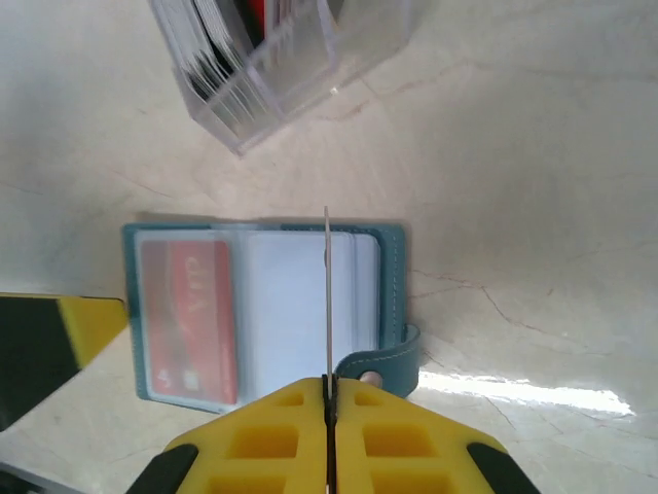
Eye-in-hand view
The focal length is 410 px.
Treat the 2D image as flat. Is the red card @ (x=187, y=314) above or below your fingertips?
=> Above.
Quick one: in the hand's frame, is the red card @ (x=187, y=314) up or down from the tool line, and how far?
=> Down 5.7 centimeters.
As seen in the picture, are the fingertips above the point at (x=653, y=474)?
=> Yes.
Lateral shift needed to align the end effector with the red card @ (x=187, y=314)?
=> Left 7.7 centimeters.
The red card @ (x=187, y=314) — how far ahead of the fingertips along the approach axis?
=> Roughly 11.3 centimeters.
